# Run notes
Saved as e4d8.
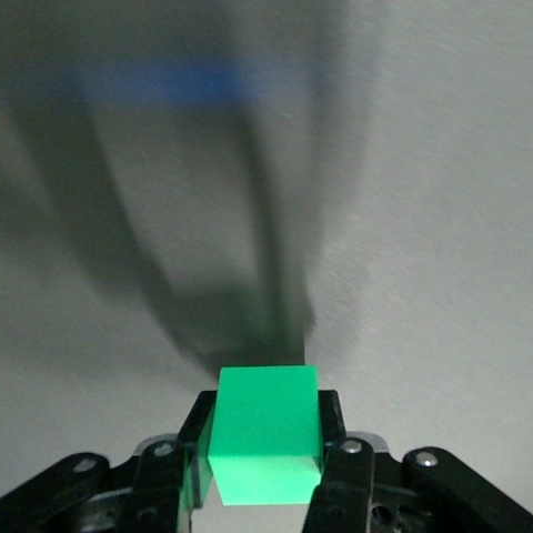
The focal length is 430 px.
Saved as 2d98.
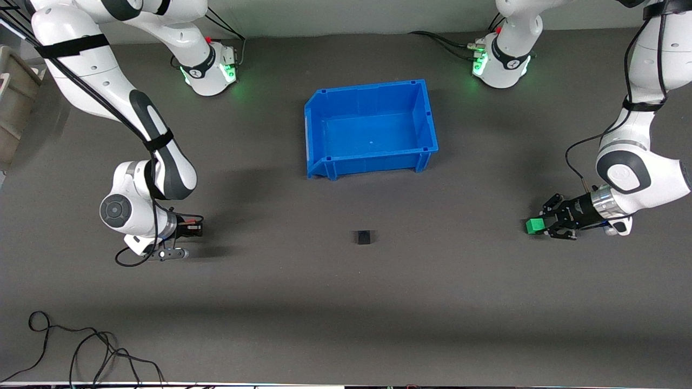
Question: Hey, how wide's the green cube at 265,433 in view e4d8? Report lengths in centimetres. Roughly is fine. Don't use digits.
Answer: three centimetres

